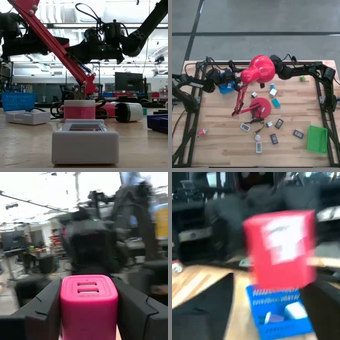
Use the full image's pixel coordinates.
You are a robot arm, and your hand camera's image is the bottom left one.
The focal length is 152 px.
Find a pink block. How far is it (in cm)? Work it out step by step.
Pixel: (88, 307)
Endpoints: (60, 307), (117, 307)
Size in pixels = 117 - 60 = 57 px
Actual size ≈ 2.8 cm
Distance = focal length · actual size / size in pixels = 152 · 2.8 / 57 = 7.5 cm
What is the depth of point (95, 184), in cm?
385.9
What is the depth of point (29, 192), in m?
3.964
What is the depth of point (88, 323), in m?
0.075
